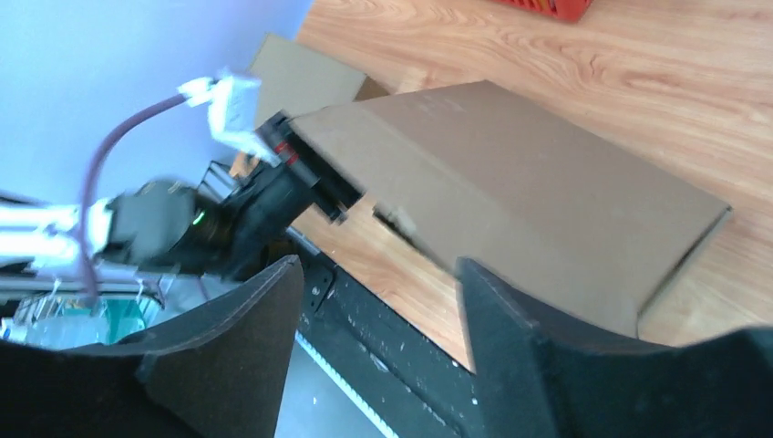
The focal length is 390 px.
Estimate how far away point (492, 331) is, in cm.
9.9
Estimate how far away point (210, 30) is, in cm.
66.9
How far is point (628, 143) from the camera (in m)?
0.40
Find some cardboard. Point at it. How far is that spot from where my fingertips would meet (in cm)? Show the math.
Where the fingertips would meet: at (366, 264), depth: about 14.9 cm
Cardboard: at (513, 192), depth: about 25.4 cm
Forward = object depth - fingertip depth = 25.4 - 14.9 = 10.5 cm
Right of the fingertips: about 9.1 cm
Down from the fingertips: about -3.4 cm
Total distance = sqrt(forward^2 + right^2 + down^2) = sqrt(10.5^2 + 9.1^2 + (-3.4)^2) = 14.3 cm
